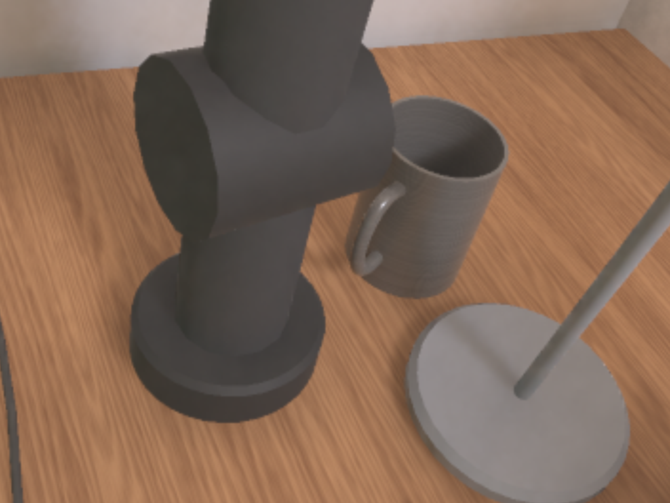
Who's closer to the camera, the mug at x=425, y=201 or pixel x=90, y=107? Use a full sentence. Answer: Of the mug at x=425, y=201 and pixel x=90, y=107, the camera is closer to the mug at x=425, y=201.
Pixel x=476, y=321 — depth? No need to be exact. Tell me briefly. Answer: In camera coordinates, pixel x=476, y=321 has a depth of 557 mm.
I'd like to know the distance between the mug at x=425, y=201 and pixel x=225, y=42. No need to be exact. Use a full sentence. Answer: The estimated distance from pixel x=225, y=42 to the mug at x=425, y=201 is 214 mm.
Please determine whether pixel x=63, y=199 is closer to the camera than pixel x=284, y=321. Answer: no
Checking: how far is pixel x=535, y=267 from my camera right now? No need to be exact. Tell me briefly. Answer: Looking through the camera, pixel x=535, y=267 is about 632 mm away.
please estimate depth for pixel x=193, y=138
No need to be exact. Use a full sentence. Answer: The distance between the camera and pixel x=193, y=138 comes out to 356 mm.
